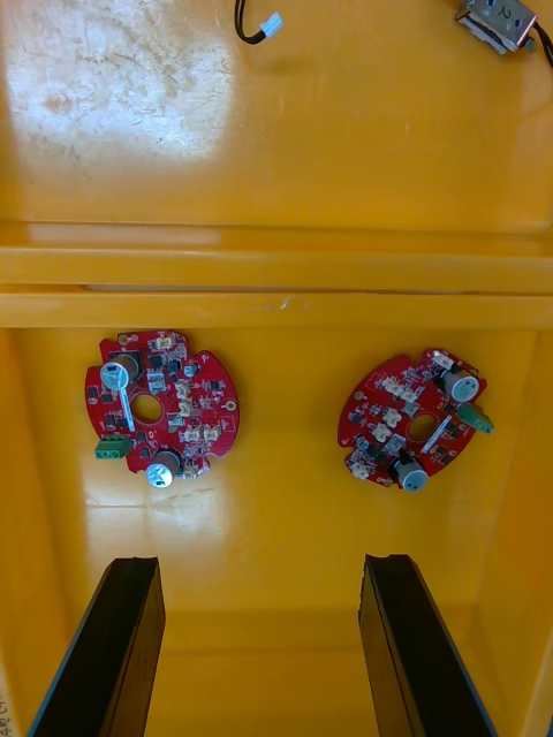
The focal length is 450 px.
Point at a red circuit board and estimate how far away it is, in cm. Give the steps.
Location: (369, 408)
Opposite edges: (338, 434), (458, 404)
Size in the image = √((458 − 338)² + (434 − 404)²) = 124 px
True size ≈ 7.5 cm
Depth = focal length × true size / size in the image = 450 × 7.5 / 124 = 27.2 cm
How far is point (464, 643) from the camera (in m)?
0.34
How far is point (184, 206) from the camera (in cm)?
23.3
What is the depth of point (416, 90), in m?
0.22
